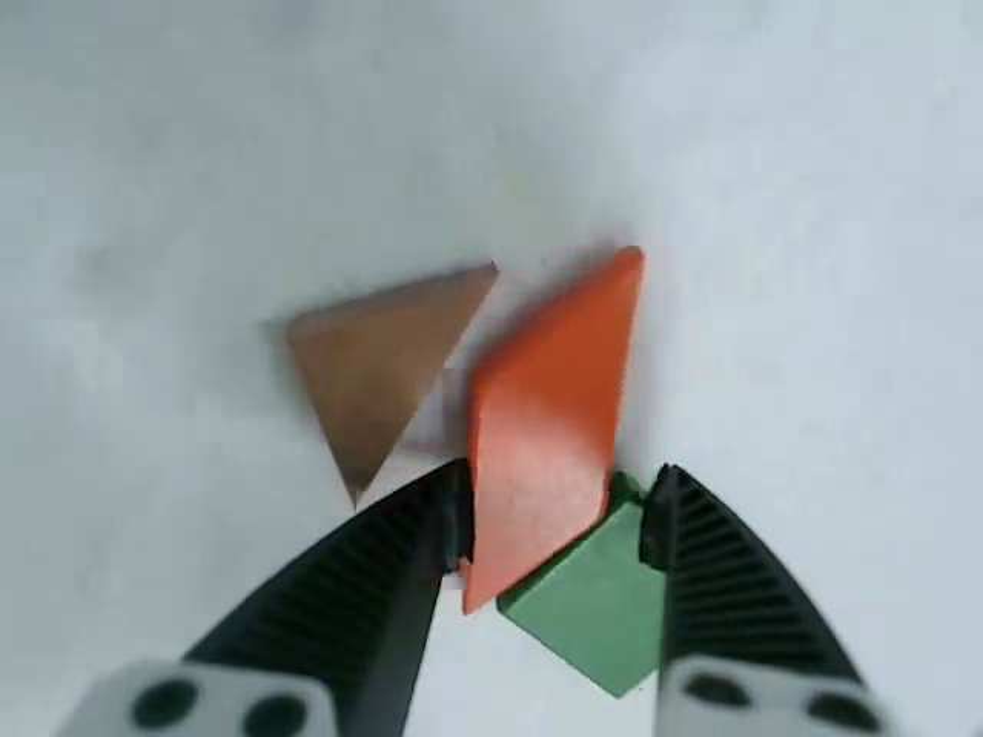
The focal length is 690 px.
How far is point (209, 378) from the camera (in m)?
0.114
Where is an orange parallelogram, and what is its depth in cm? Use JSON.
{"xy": [553, 406], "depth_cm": 11.2}
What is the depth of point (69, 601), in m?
0.128
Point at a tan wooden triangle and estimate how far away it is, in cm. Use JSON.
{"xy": [377, 353], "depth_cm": 11.1}
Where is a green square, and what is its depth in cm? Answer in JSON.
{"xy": [592, 607], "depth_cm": 12.9}
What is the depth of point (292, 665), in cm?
8.2
